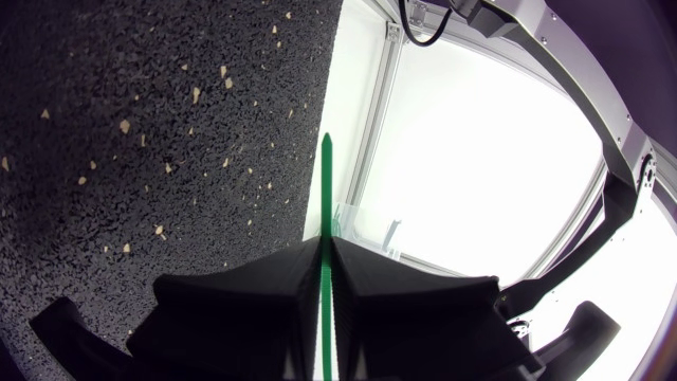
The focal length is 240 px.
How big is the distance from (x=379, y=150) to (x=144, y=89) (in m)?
0.640

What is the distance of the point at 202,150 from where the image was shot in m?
0.114

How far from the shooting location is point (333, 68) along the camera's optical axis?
0.888 feet

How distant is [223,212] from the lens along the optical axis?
15.1 centimetres

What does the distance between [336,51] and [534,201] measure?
2.308 ft

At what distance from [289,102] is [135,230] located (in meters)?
0.144

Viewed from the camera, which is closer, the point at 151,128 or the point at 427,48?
the point at 151,128

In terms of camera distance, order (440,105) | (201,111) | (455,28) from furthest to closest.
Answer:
1. (440,105)
2. (455,28)
3. (201,111)

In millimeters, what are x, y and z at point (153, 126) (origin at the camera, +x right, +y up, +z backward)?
(-73, 22, -80)

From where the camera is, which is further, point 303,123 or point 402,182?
point 402,182

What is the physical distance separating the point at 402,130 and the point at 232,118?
1.833 ft

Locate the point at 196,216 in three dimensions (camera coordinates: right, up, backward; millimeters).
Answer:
(-78, -22, -125)

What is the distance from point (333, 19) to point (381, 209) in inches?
25.03

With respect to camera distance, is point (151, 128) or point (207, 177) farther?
point (207, 177)

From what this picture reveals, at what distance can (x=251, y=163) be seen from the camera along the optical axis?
0.164m

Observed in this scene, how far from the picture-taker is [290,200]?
261 millimetres

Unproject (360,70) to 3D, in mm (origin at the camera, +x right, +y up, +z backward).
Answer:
(55, 187, -384)

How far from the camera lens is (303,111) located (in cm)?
21.2

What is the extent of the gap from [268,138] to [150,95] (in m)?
0.105

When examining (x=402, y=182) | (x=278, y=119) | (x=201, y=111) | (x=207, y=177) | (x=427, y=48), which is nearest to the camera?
(x=201, y=111)

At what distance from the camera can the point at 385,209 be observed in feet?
2.449

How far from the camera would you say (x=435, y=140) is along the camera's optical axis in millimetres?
591

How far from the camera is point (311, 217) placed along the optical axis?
429 millimetres
